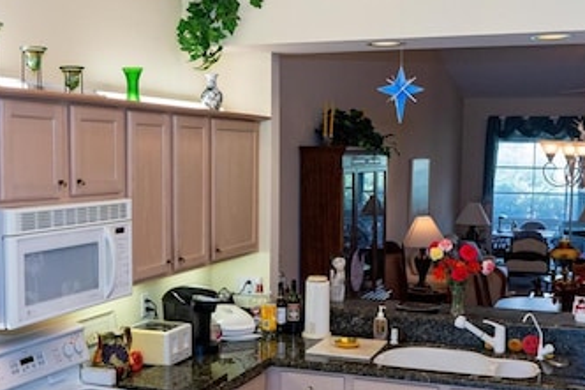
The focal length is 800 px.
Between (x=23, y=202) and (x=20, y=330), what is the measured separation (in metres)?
0.69

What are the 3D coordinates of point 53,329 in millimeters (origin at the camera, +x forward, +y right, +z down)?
(3227, -984, 551)

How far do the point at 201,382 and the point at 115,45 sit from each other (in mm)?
1625

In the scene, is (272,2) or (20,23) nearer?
(20,23)

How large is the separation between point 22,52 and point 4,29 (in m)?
0.10

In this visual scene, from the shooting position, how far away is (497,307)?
4497mm

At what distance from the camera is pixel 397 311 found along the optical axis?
4.29 meters

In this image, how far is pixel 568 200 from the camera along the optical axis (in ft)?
37.2

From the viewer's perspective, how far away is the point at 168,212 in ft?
11.9

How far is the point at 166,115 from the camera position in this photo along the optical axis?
3.60 metres

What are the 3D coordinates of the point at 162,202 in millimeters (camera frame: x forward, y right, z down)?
(3595, -586, 33)

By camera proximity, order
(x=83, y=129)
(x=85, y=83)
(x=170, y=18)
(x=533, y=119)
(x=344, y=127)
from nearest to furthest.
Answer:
(x=83, y=129) < (x=85, y=83) < (x=170, y=18) < (x=344, y=127) < (x=533, y=119)

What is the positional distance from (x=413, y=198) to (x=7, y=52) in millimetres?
6487

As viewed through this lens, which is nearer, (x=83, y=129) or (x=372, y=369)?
(x=83, y=129)

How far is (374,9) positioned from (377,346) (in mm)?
1667

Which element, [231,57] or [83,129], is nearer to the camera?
[83,129]

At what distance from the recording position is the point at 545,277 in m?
8.45

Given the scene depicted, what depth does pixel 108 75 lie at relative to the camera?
12.3 feet

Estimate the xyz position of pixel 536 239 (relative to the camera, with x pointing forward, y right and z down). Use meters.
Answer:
(10.10, 3.07, 0.56)

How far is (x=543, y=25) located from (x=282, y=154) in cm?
263

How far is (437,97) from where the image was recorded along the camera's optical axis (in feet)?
33.6

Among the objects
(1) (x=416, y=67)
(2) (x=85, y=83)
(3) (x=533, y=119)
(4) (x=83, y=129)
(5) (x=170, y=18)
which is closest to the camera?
(4) (x=83, y=129)

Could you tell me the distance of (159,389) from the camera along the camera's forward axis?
10.5ft
